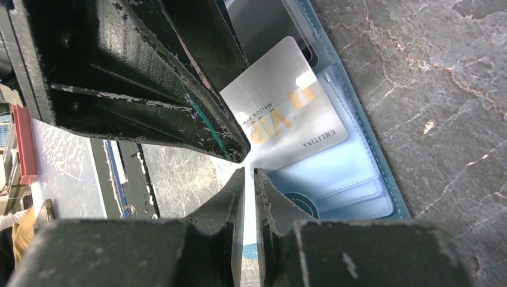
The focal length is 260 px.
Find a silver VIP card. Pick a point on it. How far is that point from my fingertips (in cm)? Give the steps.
Where the fingertips would meet: pixel (249, 173), depth ≈ 15.0 cm
Silver VIP card: pixel (275, 98), depth ≈ 13.3 cm
Forward = object depth - fingertip depth = 13.3 - 15.0 = -1.7 cm
Right of the fingertips ≈ 1.3 cm
Down from the fingertips ≈ -4.0 cm
Distance = √(forward² + right² + down²) = √((-1.7)² + 1.3² + (-4.0)²) = 4.5 cm
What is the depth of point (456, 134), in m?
0.10
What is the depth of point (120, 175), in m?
0.30
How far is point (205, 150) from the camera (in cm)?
12.1
